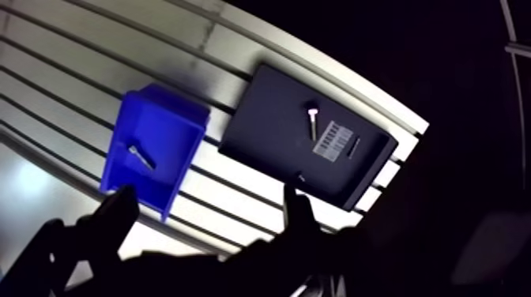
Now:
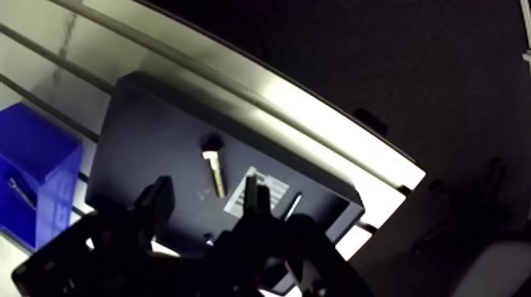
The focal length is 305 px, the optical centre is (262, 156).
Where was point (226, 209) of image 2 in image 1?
[314, 150]
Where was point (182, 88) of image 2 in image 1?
[291, 73]
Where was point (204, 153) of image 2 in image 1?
[309, 110]
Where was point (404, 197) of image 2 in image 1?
[417, 140]
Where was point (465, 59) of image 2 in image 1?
[453, 55]
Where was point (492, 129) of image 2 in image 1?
[482, 115]
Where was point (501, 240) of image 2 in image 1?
[497, 210]
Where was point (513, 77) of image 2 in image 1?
[498, 68]
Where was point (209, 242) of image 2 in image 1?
[300, 177]
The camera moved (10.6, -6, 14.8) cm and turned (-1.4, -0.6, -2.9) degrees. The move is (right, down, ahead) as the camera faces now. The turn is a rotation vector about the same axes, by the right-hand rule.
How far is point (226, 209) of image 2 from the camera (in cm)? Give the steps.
In image 1: (314, 150)
Lens distortion: small
With the camera's turn undone = (314, 150) rotated by (1.4, 0.6, 2.9) degrees = (318, 145)
Parallax in x = 318 − 226 = 92 px
Pixels from centre = 318 − 262 = 56 px
Depth = (focal length × move right − pixels from centre × move ahead) / parallax = (305 × 10.6 − 56 × 14.8) / 92 = (3233 − 828.8) / 92 = 2404.2 / 92 = 26.1 cm
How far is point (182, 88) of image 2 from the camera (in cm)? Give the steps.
In image 1: (291, 73)
Lens distortion: small
With the camera's turn undone = (291, 73) rotated by (1.4, 0.6, 2.9) degrees = (299, 67)
Parallax in x = 299 − 182 = 117 px
Pixels from centre = 299 − 262 = 37 px
Depth = (focal length × move right − pixels from centre × move ahead) / parallax = (305 × 10.6 − 37 × 14.8) / 117 = (3233 − 547.6) / 117 = 2685.4 / 117 = 23.0 cm
